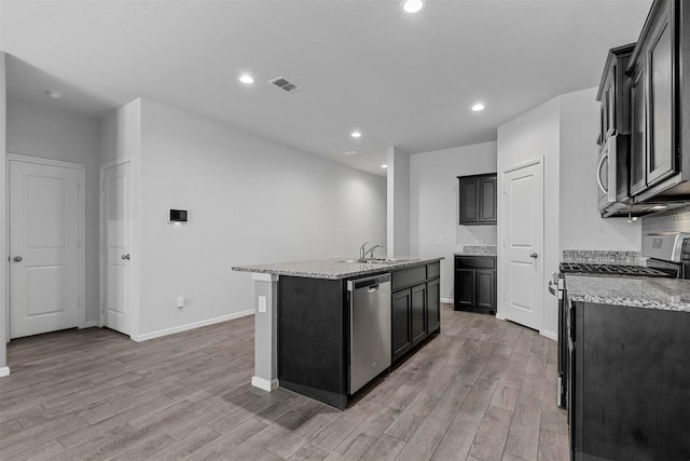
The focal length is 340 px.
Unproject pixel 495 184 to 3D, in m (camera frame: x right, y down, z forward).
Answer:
(2.36, -0.73, 5.41)

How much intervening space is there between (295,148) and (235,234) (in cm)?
204

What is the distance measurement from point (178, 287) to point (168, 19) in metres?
2.98

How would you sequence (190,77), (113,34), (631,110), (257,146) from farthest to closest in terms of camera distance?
1. (257,146)
2. (190,77)
3. (113,34)
4. (631,110)

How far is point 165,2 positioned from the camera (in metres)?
2.36

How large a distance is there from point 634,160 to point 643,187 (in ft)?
0.83

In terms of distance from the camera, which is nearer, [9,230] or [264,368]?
[264,368]

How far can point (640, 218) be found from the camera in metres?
3.46

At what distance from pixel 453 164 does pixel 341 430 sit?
203 inches

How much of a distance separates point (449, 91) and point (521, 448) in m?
3.37

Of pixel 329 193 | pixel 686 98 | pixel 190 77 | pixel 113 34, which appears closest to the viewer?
pixel 686 98

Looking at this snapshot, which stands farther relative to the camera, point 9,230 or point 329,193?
point 329,193

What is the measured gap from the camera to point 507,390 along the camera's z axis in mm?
2658

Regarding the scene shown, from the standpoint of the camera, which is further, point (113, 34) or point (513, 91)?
point (513, 91)

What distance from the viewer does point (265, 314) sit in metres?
2.71

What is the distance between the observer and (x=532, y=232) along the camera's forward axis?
4.36 meters

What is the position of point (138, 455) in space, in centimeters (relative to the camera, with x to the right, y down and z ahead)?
(-112, 122, 187)

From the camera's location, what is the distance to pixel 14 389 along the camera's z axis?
272cm

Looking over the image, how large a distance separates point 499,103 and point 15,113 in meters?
5.72

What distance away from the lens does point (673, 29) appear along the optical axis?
1.27 metres

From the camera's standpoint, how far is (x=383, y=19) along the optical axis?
2.55 metres

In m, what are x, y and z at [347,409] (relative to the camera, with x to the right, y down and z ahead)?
(0.02, 1.23, 2.37)

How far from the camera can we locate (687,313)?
1257 mm
